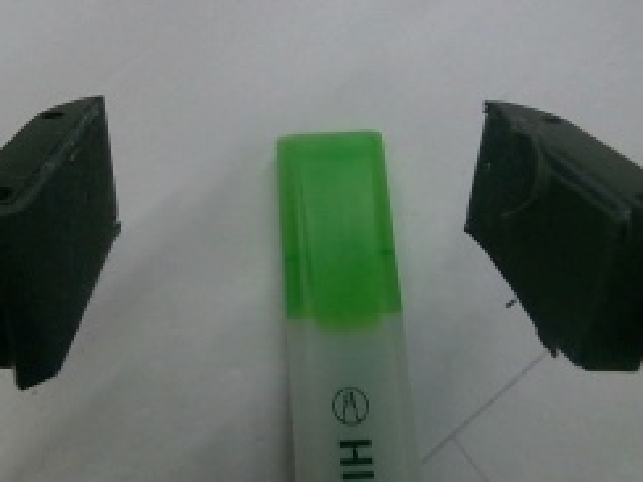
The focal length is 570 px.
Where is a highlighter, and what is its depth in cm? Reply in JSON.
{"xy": [343, 338], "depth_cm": 11.3}
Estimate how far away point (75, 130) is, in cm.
9.5
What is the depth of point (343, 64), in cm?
14.0
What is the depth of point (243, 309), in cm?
12.8
